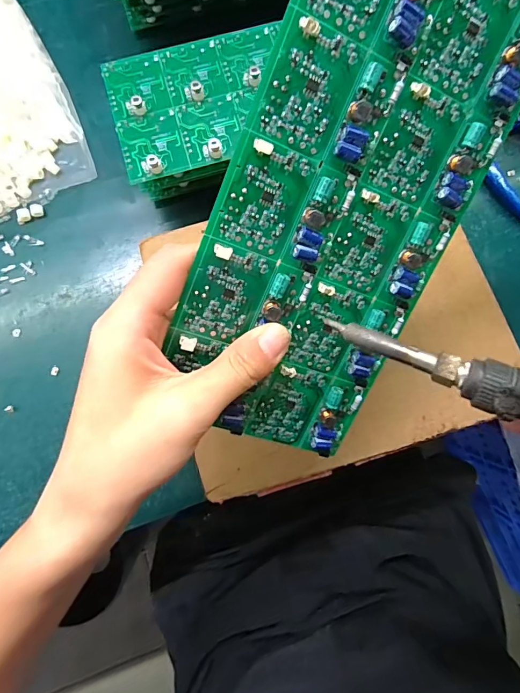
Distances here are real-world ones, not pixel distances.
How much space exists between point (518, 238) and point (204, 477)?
32.9cm

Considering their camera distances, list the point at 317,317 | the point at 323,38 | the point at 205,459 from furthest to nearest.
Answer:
the point at 205,459
the point at 317,317
the point at 323,38

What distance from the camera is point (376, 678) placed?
0.978 ft

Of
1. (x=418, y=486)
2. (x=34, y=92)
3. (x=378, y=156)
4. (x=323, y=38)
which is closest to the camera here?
(x=323, y=38)

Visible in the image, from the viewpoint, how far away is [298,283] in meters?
0.180

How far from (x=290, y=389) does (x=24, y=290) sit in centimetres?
26.5

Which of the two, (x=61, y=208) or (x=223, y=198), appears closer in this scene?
(x=223, y=198)

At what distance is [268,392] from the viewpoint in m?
0.205

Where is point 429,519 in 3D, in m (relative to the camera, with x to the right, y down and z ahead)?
(0.195, 0.195, 0.478)

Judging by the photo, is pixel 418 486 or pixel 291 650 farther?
pixel 418 486

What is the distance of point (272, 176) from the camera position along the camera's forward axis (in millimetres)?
158

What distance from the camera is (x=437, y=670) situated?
0.958 feet

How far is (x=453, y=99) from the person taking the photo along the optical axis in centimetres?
15.1

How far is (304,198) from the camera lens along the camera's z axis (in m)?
0.163

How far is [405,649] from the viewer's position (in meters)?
0.314

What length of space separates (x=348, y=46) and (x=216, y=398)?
146 mm

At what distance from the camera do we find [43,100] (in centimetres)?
34.7

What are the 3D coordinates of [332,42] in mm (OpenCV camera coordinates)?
(28, -115, 138)

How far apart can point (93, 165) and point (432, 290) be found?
0.314m

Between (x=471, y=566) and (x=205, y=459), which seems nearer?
(x=205, y=459)

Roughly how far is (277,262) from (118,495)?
11.2 cm

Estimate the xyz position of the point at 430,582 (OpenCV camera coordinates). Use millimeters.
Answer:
(155, 209, 383)

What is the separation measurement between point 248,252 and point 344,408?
0.098 metres
